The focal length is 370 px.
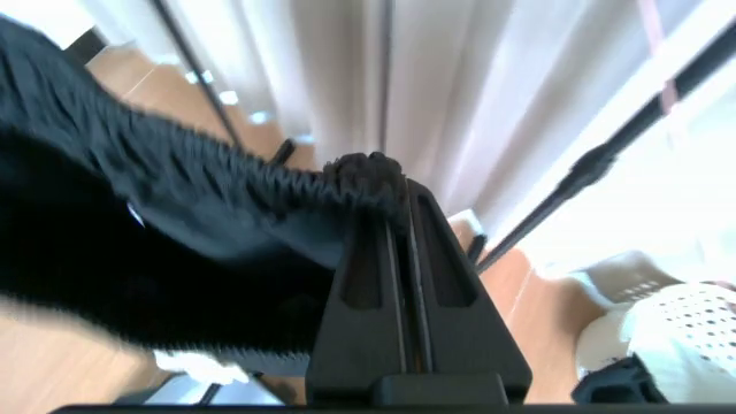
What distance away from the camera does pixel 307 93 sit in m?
0.980

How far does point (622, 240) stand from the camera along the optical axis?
836mm

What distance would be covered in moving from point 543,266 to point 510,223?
0.844 ft

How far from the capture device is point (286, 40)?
3.042ft

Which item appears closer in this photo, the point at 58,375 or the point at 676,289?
the point at 676,289

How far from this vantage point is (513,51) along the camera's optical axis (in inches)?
23.06

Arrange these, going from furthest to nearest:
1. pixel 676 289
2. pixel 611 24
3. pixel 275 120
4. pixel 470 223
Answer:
pixel 275 120
pixel 470 223
pixel 676 289
pixel 611 24

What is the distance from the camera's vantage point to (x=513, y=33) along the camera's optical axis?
21.65 inches

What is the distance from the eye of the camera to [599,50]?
544 mm

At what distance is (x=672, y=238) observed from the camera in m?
0.815

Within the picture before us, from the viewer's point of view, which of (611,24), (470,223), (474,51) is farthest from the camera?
(470,223)

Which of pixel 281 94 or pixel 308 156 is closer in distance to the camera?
pixel 281 94

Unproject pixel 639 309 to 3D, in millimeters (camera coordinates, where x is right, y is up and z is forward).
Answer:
(613, -234, 833)

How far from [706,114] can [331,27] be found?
68.5cm

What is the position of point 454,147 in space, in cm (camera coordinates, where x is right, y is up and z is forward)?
(20.5, 13.6, 87.6)

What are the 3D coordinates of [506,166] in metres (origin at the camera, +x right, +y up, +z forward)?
(0.345, 0.099, 0.925)

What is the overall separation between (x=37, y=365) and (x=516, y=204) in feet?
4.734

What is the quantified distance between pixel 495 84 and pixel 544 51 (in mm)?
89

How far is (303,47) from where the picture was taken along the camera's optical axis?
0.845 metres

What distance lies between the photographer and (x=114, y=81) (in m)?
1.578

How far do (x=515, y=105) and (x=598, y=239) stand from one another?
426mm

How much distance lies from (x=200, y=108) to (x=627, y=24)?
57.18 inches

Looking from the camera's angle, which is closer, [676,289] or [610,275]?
[676,289]
